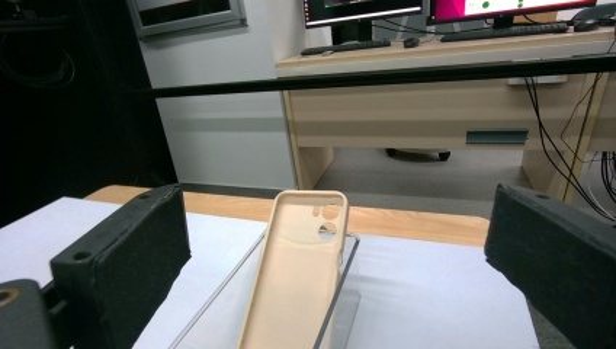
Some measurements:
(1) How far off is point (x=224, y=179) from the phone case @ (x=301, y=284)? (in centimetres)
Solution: 168
